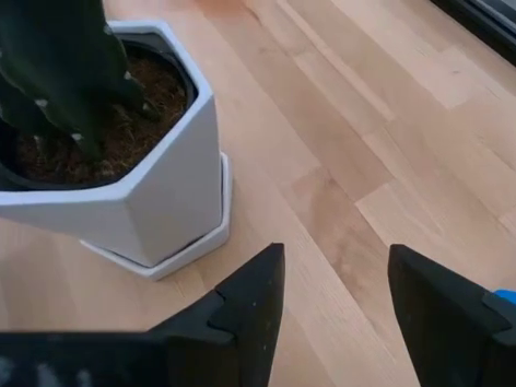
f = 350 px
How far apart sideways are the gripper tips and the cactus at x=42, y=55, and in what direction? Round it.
0.12 meters left
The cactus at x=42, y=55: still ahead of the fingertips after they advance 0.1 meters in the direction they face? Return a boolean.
False
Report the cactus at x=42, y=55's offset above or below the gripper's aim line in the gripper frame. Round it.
0.06 meters up
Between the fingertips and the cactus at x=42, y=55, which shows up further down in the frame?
The fingertips
